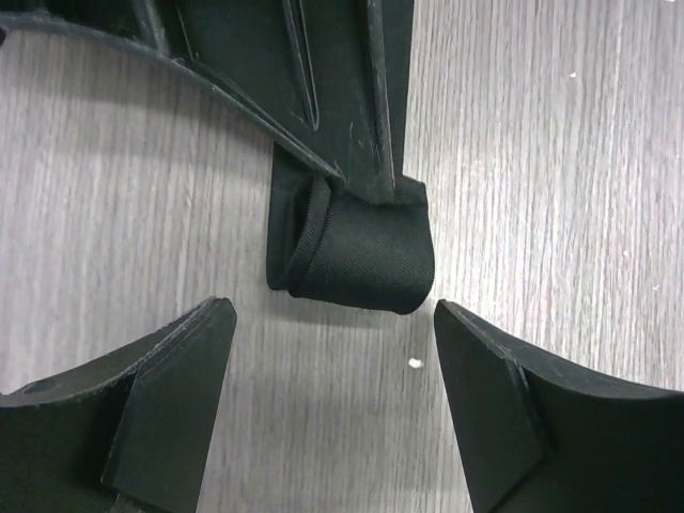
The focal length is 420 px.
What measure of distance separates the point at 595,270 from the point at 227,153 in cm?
15.4

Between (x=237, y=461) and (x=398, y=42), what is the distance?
0.170 metres

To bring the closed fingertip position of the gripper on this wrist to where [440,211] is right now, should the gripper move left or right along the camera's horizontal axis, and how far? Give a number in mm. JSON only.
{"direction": "right", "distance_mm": 42}

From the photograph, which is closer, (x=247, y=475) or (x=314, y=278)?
(x=314, y=278)

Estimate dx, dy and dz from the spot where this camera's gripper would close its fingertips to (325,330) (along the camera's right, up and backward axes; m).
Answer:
(-0.003, -0.009, -0.011)

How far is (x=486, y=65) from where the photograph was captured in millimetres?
171

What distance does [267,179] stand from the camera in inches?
6.41

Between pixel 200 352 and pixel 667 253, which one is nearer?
pixel 200 352

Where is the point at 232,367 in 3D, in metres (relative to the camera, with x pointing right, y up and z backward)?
(-0.042, -0.041, -0.158)

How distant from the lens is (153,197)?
0.524ft

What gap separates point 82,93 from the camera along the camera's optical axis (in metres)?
0.160

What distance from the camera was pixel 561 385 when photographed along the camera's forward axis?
2.85 inches

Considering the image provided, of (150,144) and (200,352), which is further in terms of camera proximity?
(150,144)

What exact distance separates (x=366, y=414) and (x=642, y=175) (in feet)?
0.490

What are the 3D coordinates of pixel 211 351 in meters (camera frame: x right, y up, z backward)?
(-0.040, -0.028, -0.126)

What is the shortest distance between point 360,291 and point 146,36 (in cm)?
9.4

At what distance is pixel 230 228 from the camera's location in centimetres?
16.1

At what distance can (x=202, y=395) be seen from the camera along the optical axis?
0.383 feet

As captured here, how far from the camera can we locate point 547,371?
0.083 metres

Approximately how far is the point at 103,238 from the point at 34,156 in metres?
0.041

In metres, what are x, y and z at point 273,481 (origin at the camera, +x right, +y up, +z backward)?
(-0.026, -0.083, -0.156)

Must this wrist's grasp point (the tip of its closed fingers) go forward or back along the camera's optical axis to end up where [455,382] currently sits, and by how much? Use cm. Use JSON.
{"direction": "back", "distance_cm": 2.4}

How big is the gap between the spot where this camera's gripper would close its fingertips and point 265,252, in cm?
3.5

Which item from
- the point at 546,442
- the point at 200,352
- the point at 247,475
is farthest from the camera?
the point at 247,475

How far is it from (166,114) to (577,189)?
0.167 metres

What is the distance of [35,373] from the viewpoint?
0.502 feet

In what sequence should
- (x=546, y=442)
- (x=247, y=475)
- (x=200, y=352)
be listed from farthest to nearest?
(x=247, y=475)
(x=200, y=352)
(x=546, y=442)
